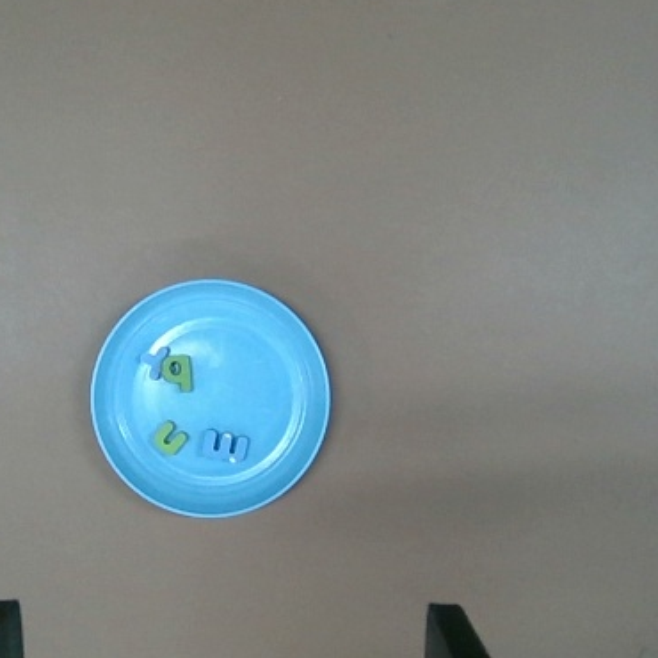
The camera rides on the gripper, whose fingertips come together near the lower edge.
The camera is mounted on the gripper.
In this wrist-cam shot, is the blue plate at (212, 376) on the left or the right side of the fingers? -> left
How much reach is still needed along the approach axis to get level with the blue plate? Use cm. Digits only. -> 43.9
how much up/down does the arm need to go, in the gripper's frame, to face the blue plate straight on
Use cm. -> 3.0 up
